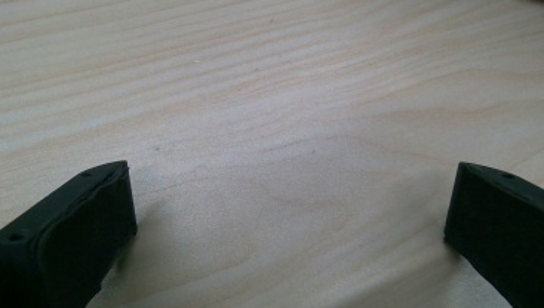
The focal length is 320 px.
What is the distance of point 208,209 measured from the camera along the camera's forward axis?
99 millimetres

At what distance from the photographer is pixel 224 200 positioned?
0.100 metres

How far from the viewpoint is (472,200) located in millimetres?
78

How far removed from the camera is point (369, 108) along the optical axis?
0.383 ft

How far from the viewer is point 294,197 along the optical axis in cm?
10.1

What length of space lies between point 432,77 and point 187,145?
0.310ft

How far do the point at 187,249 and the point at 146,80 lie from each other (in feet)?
0.218

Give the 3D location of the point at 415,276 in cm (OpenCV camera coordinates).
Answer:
(4.1, 3.5, 9.1)

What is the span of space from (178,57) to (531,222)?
0.392 ft

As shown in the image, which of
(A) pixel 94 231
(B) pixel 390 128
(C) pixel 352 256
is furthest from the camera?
(B) pixel 390 128

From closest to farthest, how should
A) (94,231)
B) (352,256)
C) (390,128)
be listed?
1. (94,231)
2. (352,256)
3. (390,128)

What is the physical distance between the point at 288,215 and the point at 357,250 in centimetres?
2.3

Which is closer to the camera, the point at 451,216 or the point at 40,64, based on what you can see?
the point at 451,216

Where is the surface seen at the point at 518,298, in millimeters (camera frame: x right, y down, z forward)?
(51, 30, 68)

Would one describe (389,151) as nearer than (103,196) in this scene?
No

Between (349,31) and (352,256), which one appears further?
(349,31)

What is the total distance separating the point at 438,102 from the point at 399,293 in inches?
2.73

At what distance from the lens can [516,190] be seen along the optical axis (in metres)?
0.069

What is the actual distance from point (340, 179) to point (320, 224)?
0.053ft

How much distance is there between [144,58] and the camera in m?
0.125

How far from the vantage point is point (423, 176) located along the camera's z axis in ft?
0.345

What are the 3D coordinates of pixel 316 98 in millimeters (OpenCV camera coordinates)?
(16, -20, 118)

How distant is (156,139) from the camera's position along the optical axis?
0.109m
